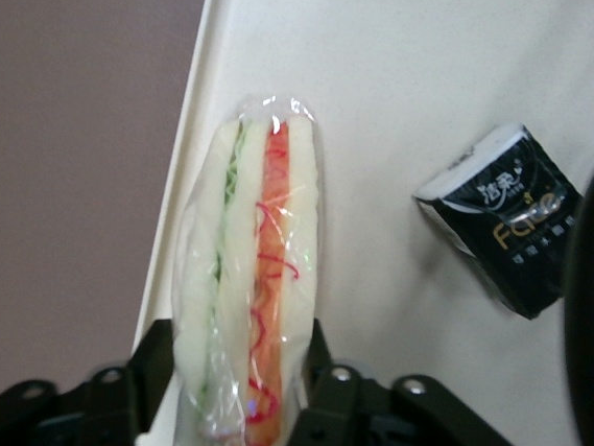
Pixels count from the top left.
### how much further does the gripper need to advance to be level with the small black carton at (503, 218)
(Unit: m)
About 0.020m.

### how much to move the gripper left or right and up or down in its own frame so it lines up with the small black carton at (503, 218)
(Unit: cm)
It's 11.1cm right and 4.2cm up.

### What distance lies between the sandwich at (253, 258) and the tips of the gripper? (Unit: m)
It's 0.035m.

